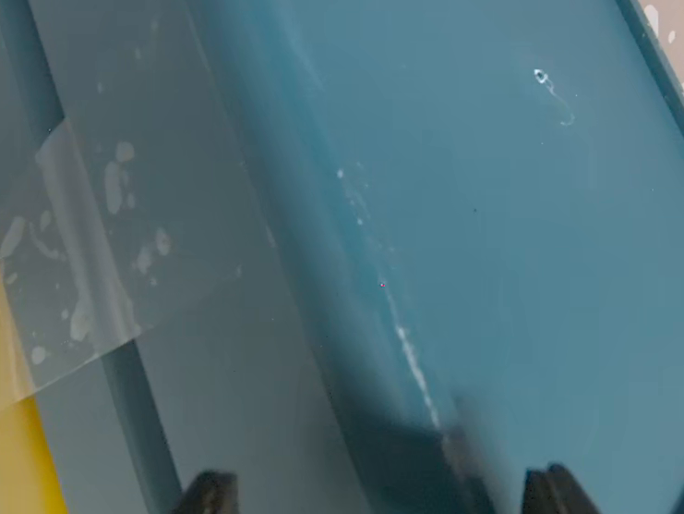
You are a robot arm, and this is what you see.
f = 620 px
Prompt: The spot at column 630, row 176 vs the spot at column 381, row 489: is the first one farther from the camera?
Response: Yes.

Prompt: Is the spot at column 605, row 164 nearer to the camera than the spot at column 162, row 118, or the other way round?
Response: The spot at column 162, row 118.

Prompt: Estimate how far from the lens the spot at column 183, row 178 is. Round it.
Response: Around 0.12 metres.

